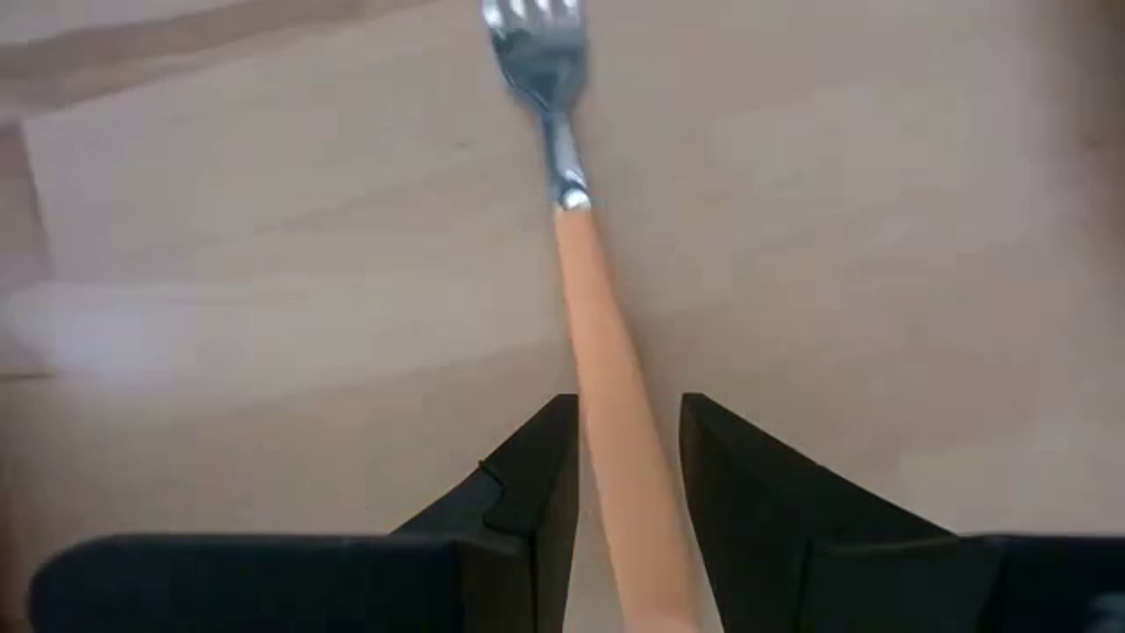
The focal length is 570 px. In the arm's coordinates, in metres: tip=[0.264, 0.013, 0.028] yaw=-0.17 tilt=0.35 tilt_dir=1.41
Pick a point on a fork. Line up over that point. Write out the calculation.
Fork: pixel (589, 334)
Spot straight below the gripper: (605, 392)
Gap right in the image: about -0.004 m
Gap up in the image: about 0.016 m
Image right, in the arm's axes = (cos(yaw), sin(yaw)) = (cos(-0.17), sin(-0.17)) = (0.986, -0.169)
Image up, in the arm's axes = (-sin(yaw), cos(yaw)) = (0.169, 0.986)
Move = gap right * image right + gap up * image up = -0.004 * (0.986, -0.169) + 0.016 * (0.169, 0.986) = (-0.001, 0.016) m
Goal = tip + move = (0.264, 0.013) + (-0.001, 0.016) = (0.263, 0.029) m
Length of the move = sqrt((-0.001)^2 + 0.016^2) = 0.016 m
Lined up before the move (within 0.02 m)? 0.016 < 0.02, so yes
